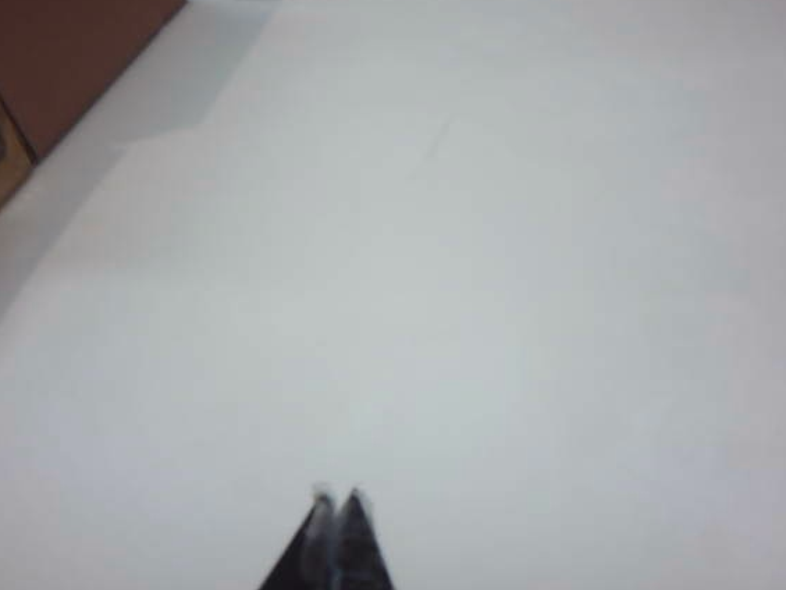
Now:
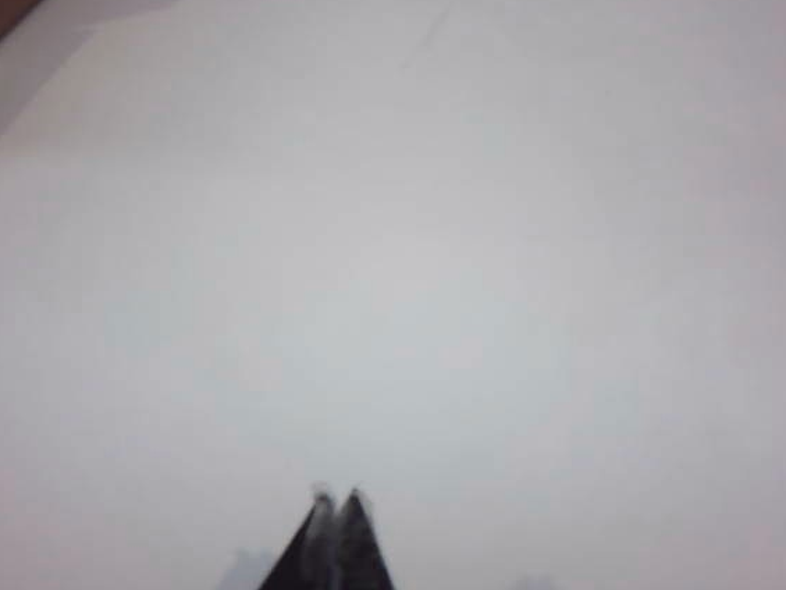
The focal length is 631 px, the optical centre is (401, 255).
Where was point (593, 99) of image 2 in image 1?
[588, 205]
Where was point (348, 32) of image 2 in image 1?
[360, 145]
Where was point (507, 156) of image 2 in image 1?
[510, 264]
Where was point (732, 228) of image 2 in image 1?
[723, 332]
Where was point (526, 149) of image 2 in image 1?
[528, 256]
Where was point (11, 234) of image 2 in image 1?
[56, 354]
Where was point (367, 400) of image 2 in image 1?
[387, 514]
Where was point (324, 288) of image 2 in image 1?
[344, 401]
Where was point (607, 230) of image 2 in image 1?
[606, 336]
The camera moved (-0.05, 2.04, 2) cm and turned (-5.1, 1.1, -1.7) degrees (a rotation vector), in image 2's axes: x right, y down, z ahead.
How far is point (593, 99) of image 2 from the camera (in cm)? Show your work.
Same point in image 1: (588, 205)
Lens distortion: small
Without the rotation = (588, 205) rotated by (5.1, -1.1, 1.7) degrees = (579, 154)
Parallax in y = 154 - 99 = 55 px
Pixels from centre = 154 - 255 = -101 px
Depth = (focal length * move down - pixels from centre * move ahead) / parallax = (631 * 2.04 - (-101) * 2) / 55 = (1287.24 - (-202)) / 55 = 1489.24 / 55 = 27.1 cm
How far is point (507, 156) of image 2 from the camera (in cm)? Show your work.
Same point in image 1: (510, 264)
Lens distortion: small
Without the rotation = (510, 264) rotated by (5.1, -1.1, 1.7) degrees = (498, 211)
Parallax in y = 211 - 156 = 55 px
Pixels from centre = 211 - 255 = -44 px
Depth = (focal length * move down - pixels from centre * move ahead) / parallax = (631 * 2.04 - (-44) * 2) / 55 = (1287.24 - (-88)) / 55 = 1375.24 / 55 = 25.0 cm
